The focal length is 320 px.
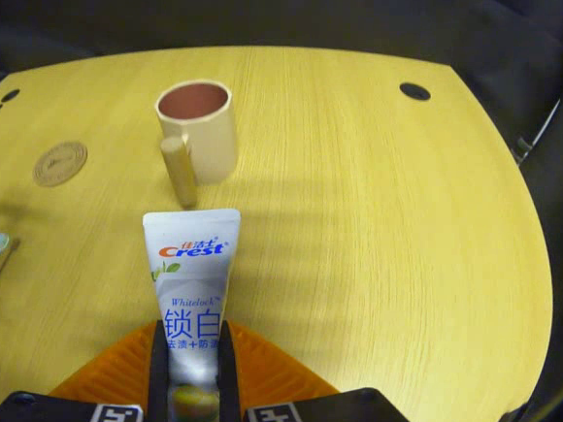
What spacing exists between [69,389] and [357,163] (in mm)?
364

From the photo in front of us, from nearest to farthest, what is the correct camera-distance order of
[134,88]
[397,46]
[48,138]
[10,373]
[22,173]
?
[10,373] < [22,173] < [48,138] < [134,88] < [397,46]

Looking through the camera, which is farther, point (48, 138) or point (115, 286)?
point (48, 138)

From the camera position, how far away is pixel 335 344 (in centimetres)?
24.9

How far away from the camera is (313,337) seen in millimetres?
252

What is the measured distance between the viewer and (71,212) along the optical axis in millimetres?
311

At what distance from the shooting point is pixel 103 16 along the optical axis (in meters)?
0.417

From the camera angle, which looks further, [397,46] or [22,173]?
[397,46]

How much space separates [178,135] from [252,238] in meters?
0.135

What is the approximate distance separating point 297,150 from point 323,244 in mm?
142

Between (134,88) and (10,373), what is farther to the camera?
(134,88)

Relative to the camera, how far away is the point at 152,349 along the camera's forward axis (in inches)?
4.23

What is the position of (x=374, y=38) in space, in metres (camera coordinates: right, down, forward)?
(0.207, -0.359, 0.502)

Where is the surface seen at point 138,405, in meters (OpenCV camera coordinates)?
(-0.035, 0.067, 0.068)

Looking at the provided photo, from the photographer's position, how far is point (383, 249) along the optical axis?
30.5 cm

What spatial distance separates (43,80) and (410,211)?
2.601 ft

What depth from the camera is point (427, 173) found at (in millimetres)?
367

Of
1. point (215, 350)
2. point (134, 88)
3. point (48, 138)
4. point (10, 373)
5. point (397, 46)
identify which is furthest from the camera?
point (397, 46)

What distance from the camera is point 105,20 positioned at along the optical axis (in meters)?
0.432

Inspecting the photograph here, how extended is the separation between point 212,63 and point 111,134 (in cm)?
25.3

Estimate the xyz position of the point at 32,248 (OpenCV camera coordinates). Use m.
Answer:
(-0.282, 0.058, 0.276)

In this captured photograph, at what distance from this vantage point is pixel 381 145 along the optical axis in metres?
0.392
